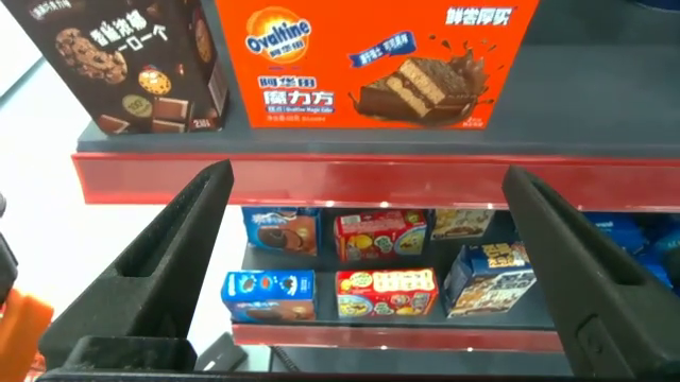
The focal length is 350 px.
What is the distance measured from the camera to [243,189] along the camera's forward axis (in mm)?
240

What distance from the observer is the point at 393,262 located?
59.1 cm

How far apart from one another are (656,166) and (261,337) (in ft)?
1.741

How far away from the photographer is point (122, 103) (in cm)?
21.5

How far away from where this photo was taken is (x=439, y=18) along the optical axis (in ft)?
0.576

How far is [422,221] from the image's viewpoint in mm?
549

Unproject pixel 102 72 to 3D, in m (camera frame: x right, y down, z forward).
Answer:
(-0.134, -0.070, 0.197)

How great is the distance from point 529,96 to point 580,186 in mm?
77

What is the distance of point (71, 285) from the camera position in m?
1.031

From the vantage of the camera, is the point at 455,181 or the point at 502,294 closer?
the point at 455,181

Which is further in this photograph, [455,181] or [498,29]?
[455,181]

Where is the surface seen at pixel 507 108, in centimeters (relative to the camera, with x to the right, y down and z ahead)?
(12.0, -6.4, 25.2)

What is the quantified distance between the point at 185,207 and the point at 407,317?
517mm

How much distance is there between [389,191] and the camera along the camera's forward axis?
236 millimetres

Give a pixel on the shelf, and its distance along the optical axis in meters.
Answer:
(426, 177), 0.230 meters

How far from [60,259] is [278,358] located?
0.781 m

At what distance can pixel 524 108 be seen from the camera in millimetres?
253

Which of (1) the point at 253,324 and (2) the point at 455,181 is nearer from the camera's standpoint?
(2) the point at 455,181
